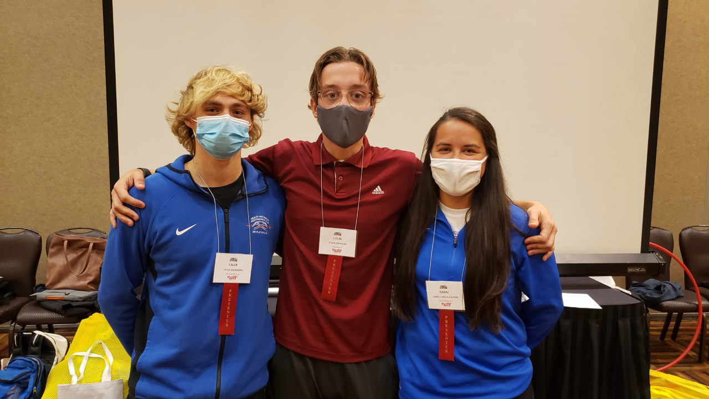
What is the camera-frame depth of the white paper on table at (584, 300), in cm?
199.0
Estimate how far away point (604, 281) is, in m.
2.52
